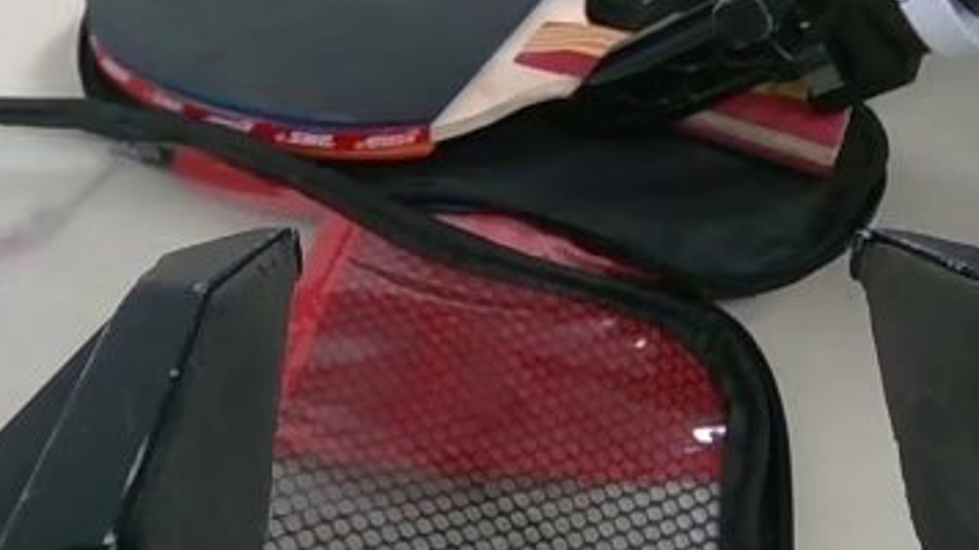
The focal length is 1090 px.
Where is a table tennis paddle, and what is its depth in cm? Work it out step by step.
Position in the image: (488, 28)
Endpoints: (86, 26), (595, 26)
Span in the image = 595 - 86 = 509 px
True span ≈ 15.4 cm
Depth = focal length * true span / span in the image = 1090 * 15.4 / 509 = 33.0 cm
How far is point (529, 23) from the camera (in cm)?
34.0
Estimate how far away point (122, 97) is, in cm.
31.8
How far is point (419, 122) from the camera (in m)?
0.297
